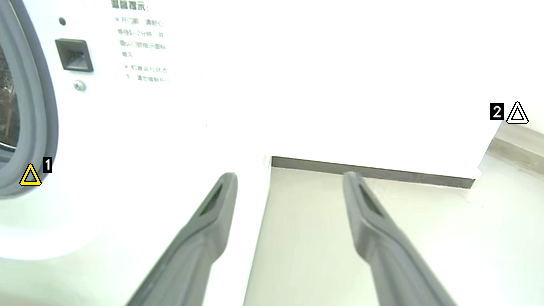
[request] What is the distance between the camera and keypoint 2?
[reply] I'd say 120.6 centimetres.
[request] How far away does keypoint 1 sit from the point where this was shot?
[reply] The depth is 27.0 centimetres.
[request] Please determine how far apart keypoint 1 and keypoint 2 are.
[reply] About 172.1 centimetres, straight-line.
